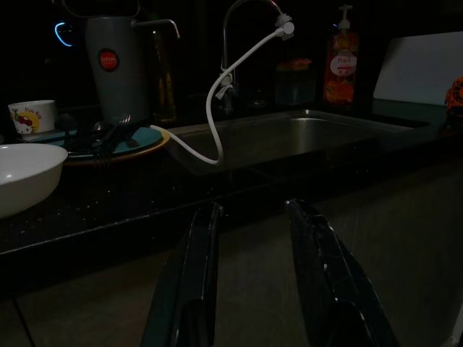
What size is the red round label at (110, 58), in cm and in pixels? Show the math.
Actual span ~ 4.0 cm
Endpoints: (99, 64), (116, 55)
Apparent span = sqrt((116 - 99)**2 + (64 - 55)**2) = 19 px
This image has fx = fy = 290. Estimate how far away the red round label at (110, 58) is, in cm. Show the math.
Distance from the camera = focal length * actual span / apparent span = 290 * 4.0 / 19 = 61.1 cm
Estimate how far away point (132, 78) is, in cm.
65.1
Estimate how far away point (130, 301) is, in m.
0.347
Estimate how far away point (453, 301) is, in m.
0.840
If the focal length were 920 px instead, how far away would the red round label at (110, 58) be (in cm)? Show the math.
Distance from the camera = focal length * actual span / apparent span = 920 * 4.0 / 19 = 193.7 cm
